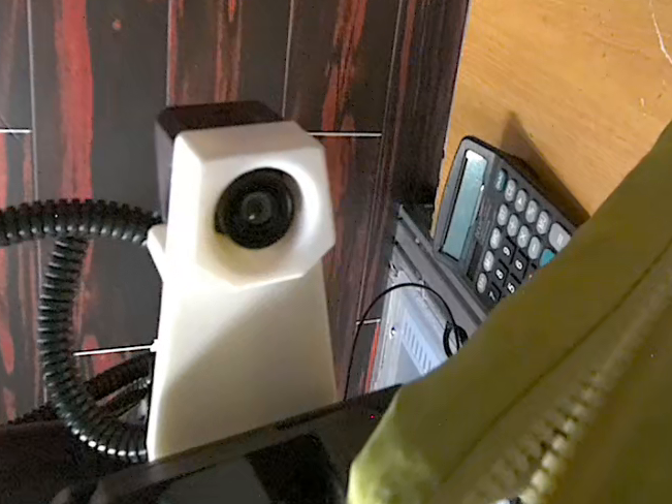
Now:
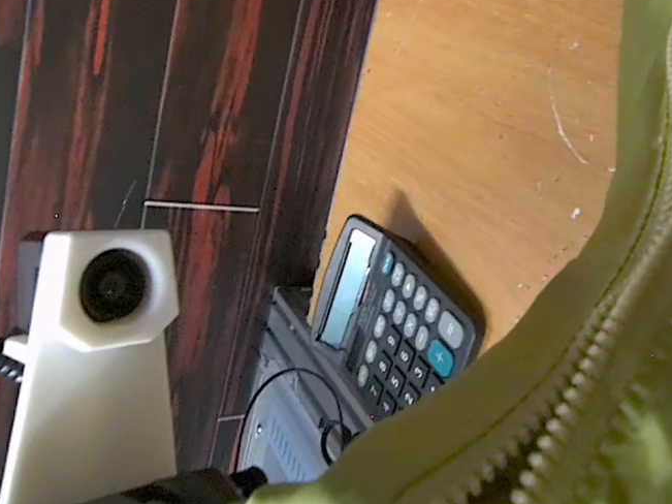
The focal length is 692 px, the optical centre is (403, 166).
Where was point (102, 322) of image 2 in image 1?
[249, 247]
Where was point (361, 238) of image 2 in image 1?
[475, 157]
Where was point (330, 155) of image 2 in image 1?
[444, 80]
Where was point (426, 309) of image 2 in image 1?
[538, 221]
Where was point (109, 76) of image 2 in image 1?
[241, 22]
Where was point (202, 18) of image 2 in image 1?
out of view
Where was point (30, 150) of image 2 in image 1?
[181, 92]
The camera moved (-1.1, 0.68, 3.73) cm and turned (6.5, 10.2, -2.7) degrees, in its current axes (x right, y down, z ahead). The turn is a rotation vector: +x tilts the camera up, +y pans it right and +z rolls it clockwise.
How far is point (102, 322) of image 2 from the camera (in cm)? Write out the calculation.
In image 1: (249, 247)
Lens distortion: small, but non-square pixels can throw off triangulation
Depth ~ 19.9 cm
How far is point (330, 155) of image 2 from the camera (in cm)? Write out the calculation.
In image 1: (444, 80)
Lens distortion: small
Without the rotation = (444, 80) rotated by (-6.5, -10.2, 2.7) degrees = (323, 158)
Parallax in x = 323 - 330 = -7 px, too small to triangulate
Depth ~ 72.7 cm
